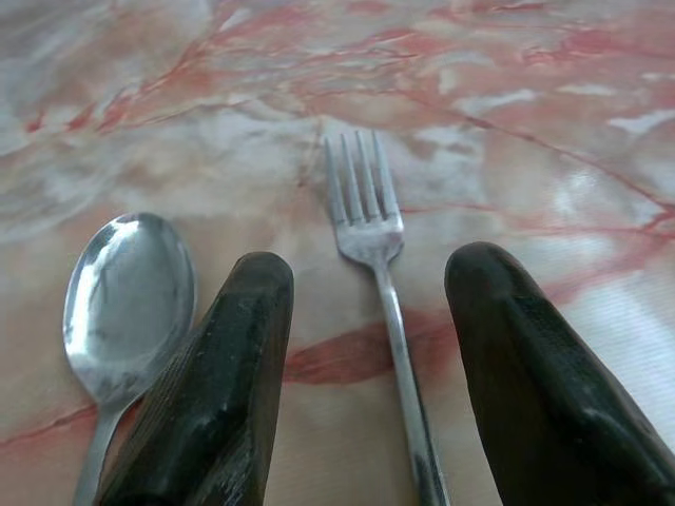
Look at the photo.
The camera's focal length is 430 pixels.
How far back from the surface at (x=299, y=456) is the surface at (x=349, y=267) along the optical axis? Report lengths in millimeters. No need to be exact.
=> Something like 35mm.
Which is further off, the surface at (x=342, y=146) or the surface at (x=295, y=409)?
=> The surface at (x=342, y=146) is the farther one.
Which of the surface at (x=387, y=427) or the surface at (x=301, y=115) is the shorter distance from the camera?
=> The surface at (x=387, y=427), it seems.
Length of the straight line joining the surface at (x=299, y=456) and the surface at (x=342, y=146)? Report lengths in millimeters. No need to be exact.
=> Somewhere around 125mm.
